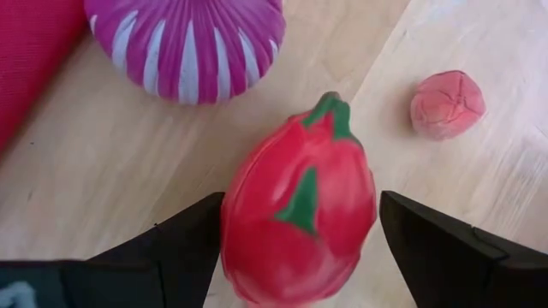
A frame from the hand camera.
Query: Should a rope on the pink ball at pixel (x=448, y=103) be pulled rightwards to centre it in the frame?
Result: no
Query: Which should a helper touch first if told to work through the objects from left to right in this photo, the red fruit at pixel (x=300, y=210) or the pink ball at pixel (x=448, y=103)?
Result: the red fruit
Query: If a banner gradually covered the image from the top down, which of the red fruit at pixel (x=300, y=210) or the pink ball at pixel (x=448, y=103) would be hidden first?
Result: the pink ball
